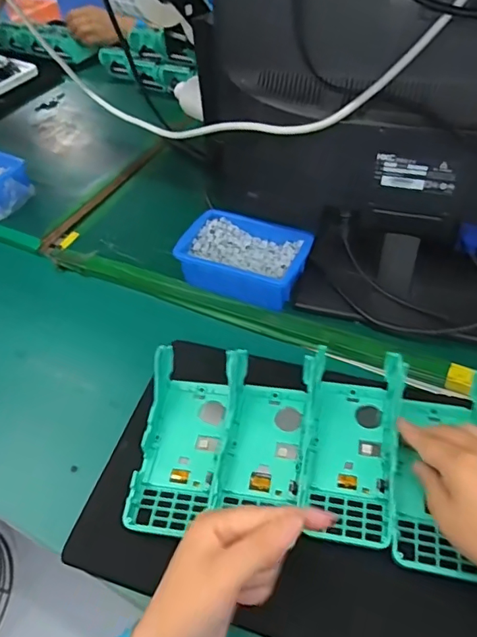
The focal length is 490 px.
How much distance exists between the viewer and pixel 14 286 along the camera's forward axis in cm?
68.3

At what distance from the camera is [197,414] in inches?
19.45

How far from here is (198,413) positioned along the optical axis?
49.5 cm

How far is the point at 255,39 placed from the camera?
48.3 cm

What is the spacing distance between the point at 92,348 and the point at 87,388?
8.8 cm

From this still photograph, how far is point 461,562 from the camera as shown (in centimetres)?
38.5

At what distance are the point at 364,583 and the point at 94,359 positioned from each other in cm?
55.5

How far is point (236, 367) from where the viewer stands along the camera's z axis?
1.550 feet

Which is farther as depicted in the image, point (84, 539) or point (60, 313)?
point (60, 313)

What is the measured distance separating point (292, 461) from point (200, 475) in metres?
0.09

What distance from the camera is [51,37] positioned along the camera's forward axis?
113.0 cm

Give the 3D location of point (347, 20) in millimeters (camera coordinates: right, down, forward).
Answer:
(99, -270, 446)

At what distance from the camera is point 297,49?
18.66 inches

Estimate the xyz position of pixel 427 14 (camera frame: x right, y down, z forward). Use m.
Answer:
(0.160, -0.257, 0.417)

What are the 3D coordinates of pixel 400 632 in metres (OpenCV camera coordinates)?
(0.122, 0.235, 0.370)

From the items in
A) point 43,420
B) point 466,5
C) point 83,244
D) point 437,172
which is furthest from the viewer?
point 43,420

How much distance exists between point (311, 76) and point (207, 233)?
0.706ft

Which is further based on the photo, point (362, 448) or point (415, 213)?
point (415, 213)

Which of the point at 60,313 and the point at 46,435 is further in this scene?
the point at 46,435

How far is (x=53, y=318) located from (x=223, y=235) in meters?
0.31

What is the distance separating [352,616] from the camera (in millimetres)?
380

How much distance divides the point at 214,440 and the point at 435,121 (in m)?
0.36

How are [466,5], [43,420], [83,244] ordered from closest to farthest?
[466,5] → [83,244] → [43,420]
